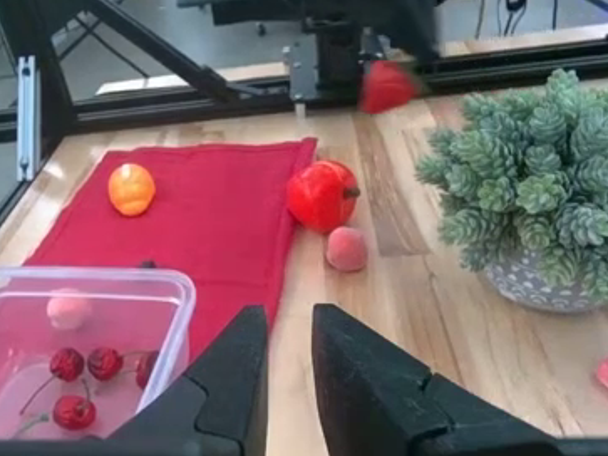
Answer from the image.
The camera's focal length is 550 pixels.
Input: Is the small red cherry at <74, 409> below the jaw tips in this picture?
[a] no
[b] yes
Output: b
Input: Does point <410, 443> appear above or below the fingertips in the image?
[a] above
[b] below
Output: b
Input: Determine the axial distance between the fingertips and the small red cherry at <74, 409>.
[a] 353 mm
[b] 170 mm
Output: b
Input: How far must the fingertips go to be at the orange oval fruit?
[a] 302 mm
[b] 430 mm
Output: b
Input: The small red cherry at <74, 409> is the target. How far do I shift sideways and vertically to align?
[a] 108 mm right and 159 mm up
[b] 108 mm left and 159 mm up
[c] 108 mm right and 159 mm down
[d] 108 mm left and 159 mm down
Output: d
